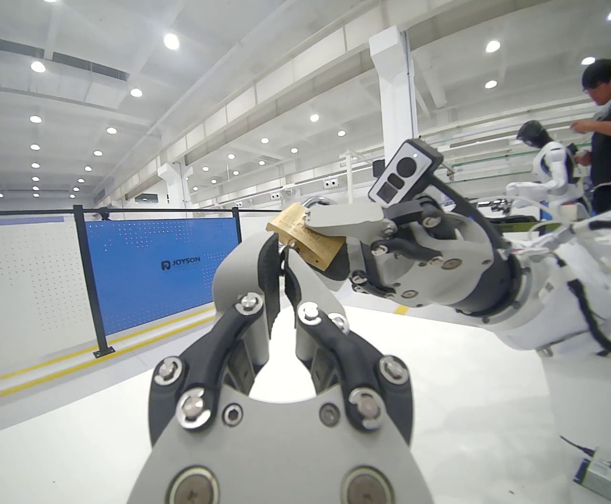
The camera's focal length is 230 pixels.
Say which is more distant from the camera: the point at (153, 74) or the point at (409, 186).
(a) the point at (153, 74)
(b) the point at (409, 186)
Answer: (a) the point at (153, 74)
Not the pixel distance, the real one: how far is the point at (343, 96) from the point at (409, 186)?
(a) 4.91 m
(b) 2.83 m
Answer: (a) 4.91 m
What is the range offset of the point at (180, 83) behind the point at (190, 34)?
(a) 0.85 m
(b) 1.21 m
Answer: (a) 0.85 m
Which is at less depth: the point at (343, 96) or the point at (454, 33)?
(a) the point at (343, 96)
(b) the point at (454, 33)
Answer: (b) the point at (454, 33)
How far into the scene is the point at (364, 36), counting from the camera?
(a) 2.79 m
(b) 5.42 m
Answer: (a) 2.79 m
So how far is the point at (364, 36) from the point at (153, 74)?
(a) 1.53 m
(b) 3.12 m
Answer: (b) 3.12 m
How distant is the point at (180, 83) from the point at (454, 33)?
(a) 7.16 m
(b) 2.38 m
(c) 4.13 m
(d) 12.41 m
Answer: (c) 4.13 m
